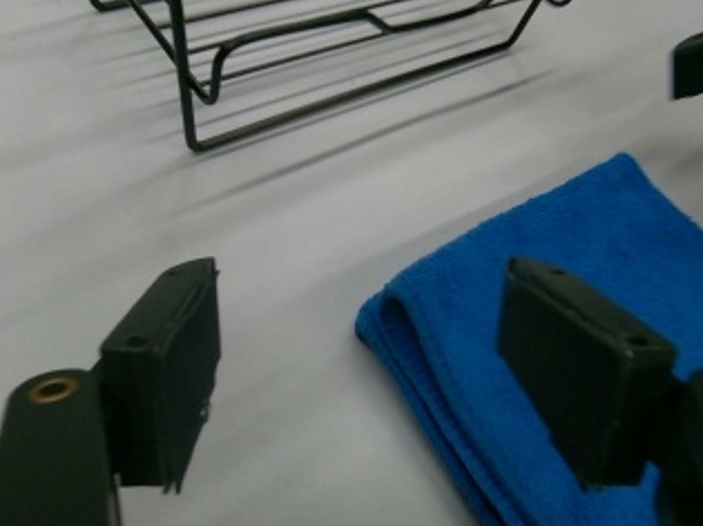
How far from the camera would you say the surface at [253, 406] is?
About 14.5 cm.
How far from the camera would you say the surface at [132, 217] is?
About 17.0 cm.
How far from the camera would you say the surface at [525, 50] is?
About 28.7 cm.
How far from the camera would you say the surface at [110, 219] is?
About 16.7 cm.
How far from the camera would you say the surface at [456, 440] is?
About 14.3 cm.
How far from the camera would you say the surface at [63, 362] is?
About 13.8 cm.
